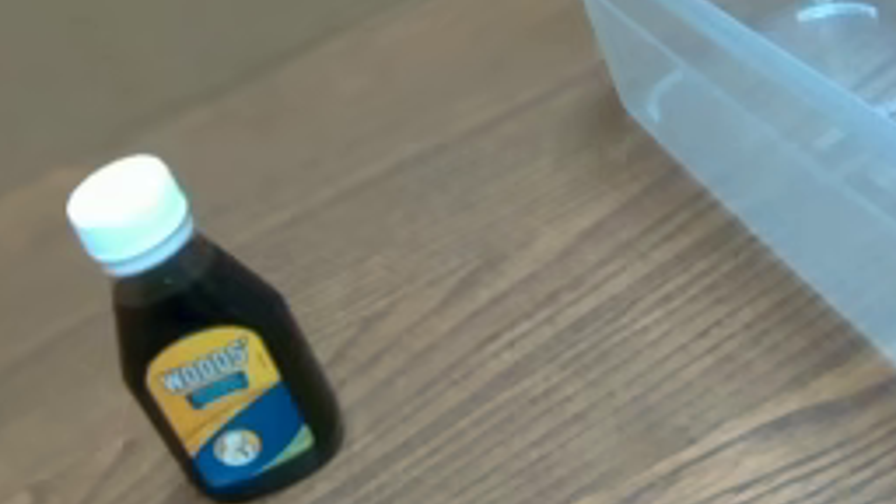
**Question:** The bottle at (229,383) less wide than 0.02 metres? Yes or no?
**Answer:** No

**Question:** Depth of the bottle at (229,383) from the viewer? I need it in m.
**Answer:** 0.326 metres

